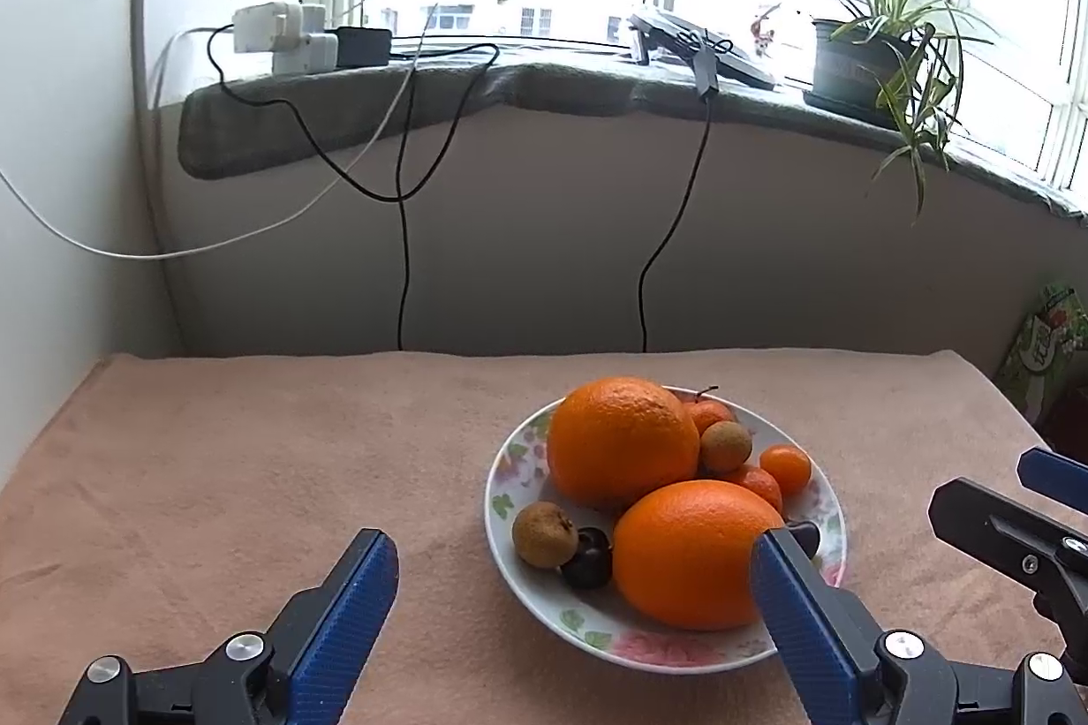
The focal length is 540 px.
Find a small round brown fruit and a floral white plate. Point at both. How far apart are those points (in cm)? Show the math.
Small round brown fruit: pixel (542, 534), depth ≈ 21.3 cm
Floral white plate: pixel (596, 622), depth ≈ 20.8 cm
Offset in the image plane ≈ 4.3 cm
Depth offset = 21.3 - 20.8 = 0.5 cm
Total distance = √(offset in the image plane² + depth offset²) = √(4.3² + 0.5²) = 4.3 cm
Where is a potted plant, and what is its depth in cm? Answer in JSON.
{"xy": [886, 68], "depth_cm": 42.1}
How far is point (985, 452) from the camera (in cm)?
34.6
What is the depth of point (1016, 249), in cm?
57.8
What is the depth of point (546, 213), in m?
0.47
